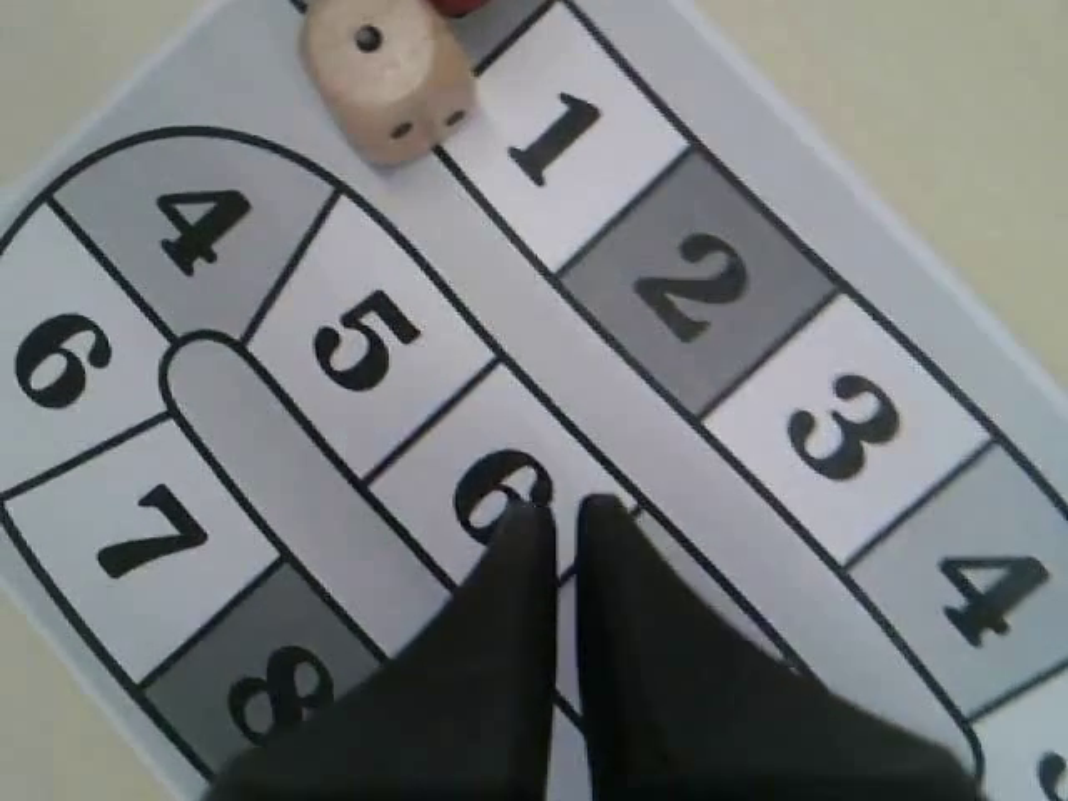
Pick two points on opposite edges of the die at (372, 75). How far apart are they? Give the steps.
Actual span ≈ 2.9 cm
Edge pixels: (326, 103), (449, 29)
Apparent span = √((449 − 326)² + (103 − 29)²) = 144 px
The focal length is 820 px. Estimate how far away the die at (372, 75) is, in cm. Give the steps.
Depth = focal length × actual span / apparent span = 820 × 2.9 / 144 = 16.5 cm
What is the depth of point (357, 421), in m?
0.19
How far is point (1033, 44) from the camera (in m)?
0.19
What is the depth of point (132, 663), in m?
0.19
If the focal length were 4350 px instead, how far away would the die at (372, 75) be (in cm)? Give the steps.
Depth = focal length × actual span / apparent span = 4350 × 2.9 / 144 = 87.6 cm
